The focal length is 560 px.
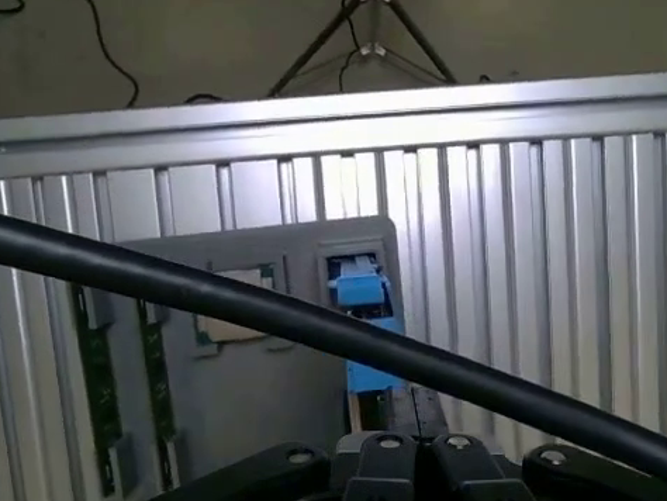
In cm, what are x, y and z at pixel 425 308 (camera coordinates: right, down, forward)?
(6.1, 3.8, 35.9)

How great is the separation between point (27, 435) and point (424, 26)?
110.3 centimetres

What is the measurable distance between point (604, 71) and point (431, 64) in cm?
39.7

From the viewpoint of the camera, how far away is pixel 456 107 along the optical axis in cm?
34.9

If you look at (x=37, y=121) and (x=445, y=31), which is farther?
(x=445, y=31)

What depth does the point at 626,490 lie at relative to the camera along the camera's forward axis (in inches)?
3.57

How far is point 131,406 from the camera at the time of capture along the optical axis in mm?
364

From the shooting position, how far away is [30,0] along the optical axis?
1209 millimetres

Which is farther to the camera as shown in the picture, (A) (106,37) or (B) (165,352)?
(A) (106,37)

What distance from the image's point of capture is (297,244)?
13.86 inches

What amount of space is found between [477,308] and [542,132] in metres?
0.121

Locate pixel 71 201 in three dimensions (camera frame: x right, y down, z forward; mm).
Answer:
(-167, -31, 365)

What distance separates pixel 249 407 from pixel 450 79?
0.818 meters

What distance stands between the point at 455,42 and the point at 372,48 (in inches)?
7.93

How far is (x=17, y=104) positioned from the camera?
122.1 centimetres

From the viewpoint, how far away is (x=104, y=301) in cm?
34.9

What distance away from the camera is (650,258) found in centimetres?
34.9

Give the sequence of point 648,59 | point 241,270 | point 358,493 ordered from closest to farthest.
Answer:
point 358,493
point 241,270
point 648,59

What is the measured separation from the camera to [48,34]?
1211 millimetres

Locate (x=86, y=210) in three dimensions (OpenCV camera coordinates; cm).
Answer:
(-15.7, -2.5, 36.4)

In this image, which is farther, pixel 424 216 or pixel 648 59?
pixel 648 59

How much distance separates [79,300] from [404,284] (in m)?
0.198

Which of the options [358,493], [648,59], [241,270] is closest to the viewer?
[358,493]
